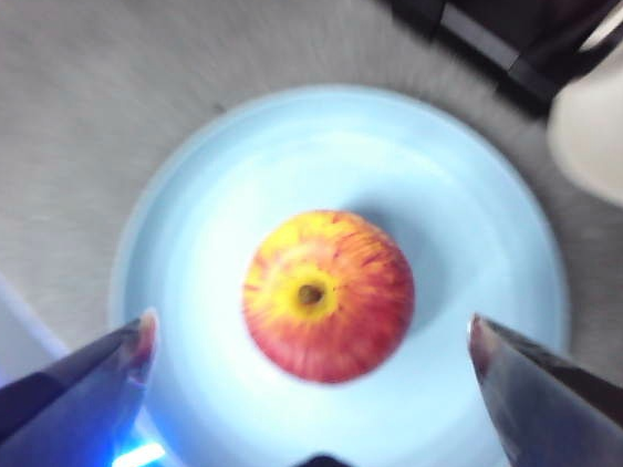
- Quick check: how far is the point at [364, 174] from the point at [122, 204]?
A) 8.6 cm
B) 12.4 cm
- B) 12.4 cm
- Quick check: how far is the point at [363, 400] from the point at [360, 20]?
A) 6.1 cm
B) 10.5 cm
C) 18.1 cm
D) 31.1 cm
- C) 18.1 cm
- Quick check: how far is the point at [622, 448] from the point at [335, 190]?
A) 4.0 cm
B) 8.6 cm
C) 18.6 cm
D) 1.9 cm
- C) 18.6 cm
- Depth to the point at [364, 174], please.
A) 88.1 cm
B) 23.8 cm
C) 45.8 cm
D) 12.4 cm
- B) 23.8 cm
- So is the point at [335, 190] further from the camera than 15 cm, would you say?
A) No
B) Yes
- B) Yes
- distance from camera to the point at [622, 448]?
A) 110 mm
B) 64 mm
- B) 64 mm
